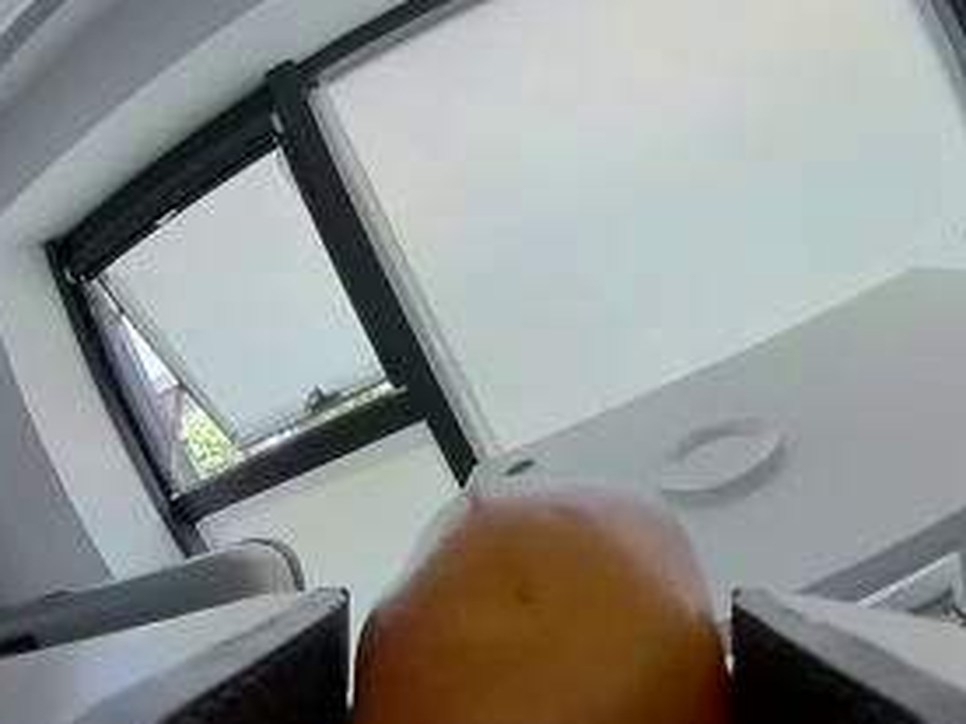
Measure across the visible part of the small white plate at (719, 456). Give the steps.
Actual span ~ 13.8 cm
Opposite edges: (659, 477), (779, 437)
Span in the image = sqrt((779 - 659)**2 + (477 - 437)**2) = 126 px
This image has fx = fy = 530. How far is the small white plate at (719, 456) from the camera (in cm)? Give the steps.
Distance = focal length * actual span / span in the image = 530 * 13.8 / 126 = 58.0 cm
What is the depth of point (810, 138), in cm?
117.7
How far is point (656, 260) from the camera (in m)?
1.231
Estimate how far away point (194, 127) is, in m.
1.176
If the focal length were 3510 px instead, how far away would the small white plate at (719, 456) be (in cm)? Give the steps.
Distance = focal length * actual span / span in the image = 3510 * 13.8 / 126 = 384.4 cm
